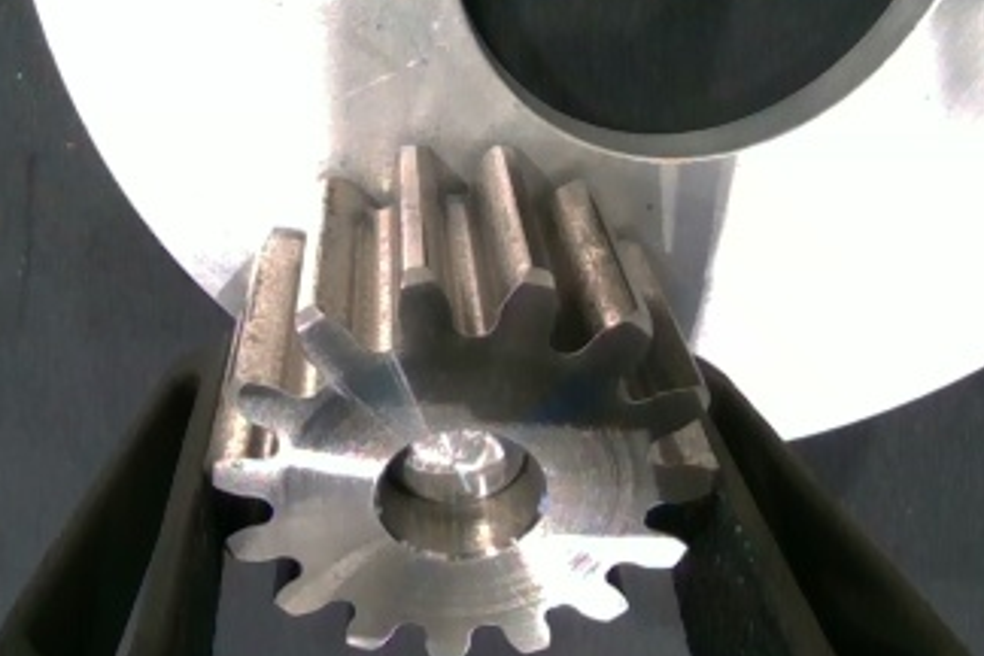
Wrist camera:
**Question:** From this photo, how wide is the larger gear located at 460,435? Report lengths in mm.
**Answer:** About 48 millimeters.

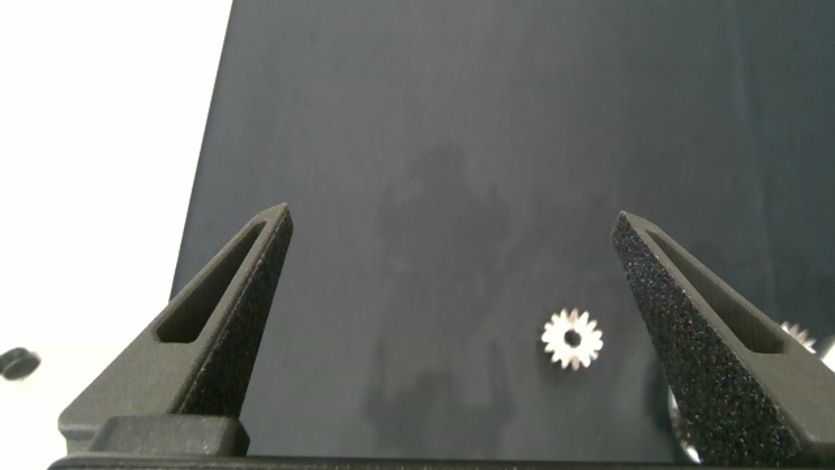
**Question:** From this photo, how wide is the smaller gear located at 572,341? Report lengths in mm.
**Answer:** About 53 millimeters.

